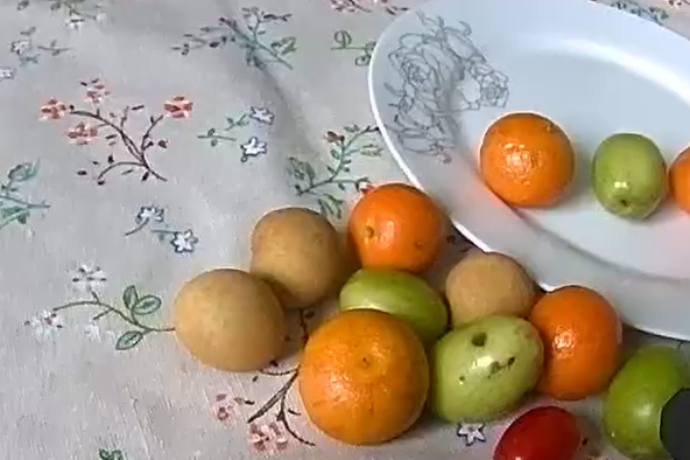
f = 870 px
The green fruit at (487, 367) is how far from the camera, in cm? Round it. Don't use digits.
twenty-two centimetres
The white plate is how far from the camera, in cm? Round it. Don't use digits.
thirty-four centimetres
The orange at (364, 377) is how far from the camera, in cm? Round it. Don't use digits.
twenty-one centimetres
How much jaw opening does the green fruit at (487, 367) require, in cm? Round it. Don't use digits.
three centimetres
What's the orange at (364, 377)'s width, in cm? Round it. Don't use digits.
three centimetres
